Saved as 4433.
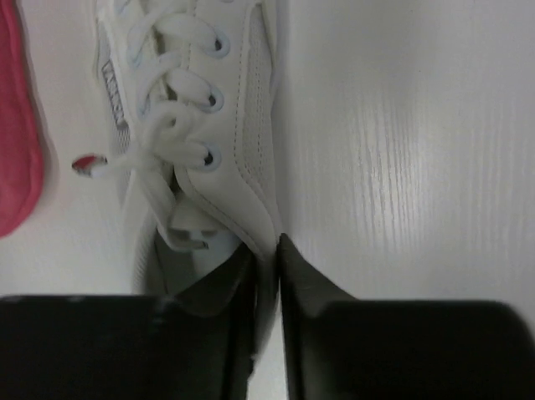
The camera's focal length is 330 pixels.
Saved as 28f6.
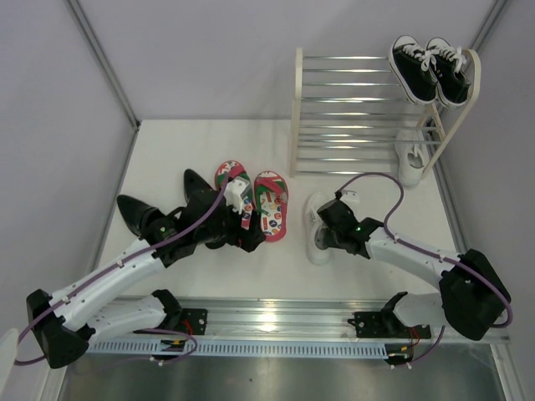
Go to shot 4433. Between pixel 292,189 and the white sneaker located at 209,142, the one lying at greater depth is pixel 292,189.
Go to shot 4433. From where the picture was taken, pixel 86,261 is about 21.3 centimeters away.
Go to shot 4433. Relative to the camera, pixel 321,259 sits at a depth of 19.1 centimeters.
